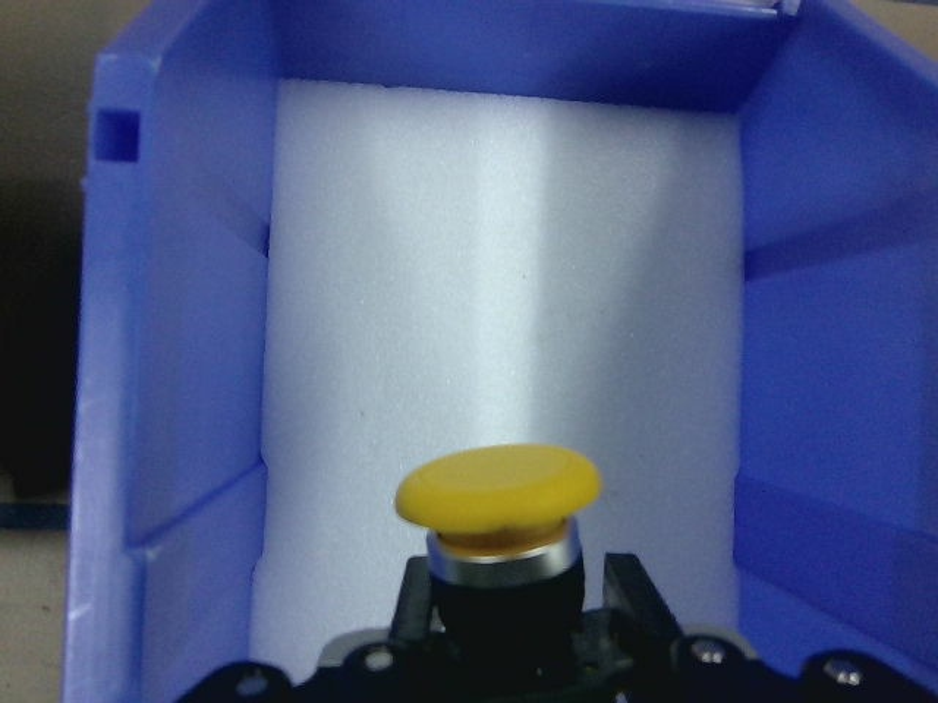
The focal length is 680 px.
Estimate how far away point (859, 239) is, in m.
0.20
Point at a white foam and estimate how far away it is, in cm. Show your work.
Position in the image: (503, 270)
Endpoints: (265, 378), (735, 399)
Span in the image = sqrt((735 - 265)^2 + (399 - 378)^2) = 470 px
True span ≈ 17.2 cm
Depth = focal length * true span / span in the image = 680 * 17.2 / 470 = 24.9 cm
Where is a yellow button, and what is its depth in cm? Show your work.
Position in the image: (509, 486)
Endpoints: (397, 499), (599, 479)
Span in the image = sqrt((599 - 397)^2 + (499 - 479)^2) = 203 px
True span ≈ 4.5 cm
Depth = focal length * true span / span in the image = 680 * 4.5 / 203 = 15.1 cm
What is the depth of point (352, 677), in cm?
10.8
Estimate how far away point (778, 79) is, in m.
0.24
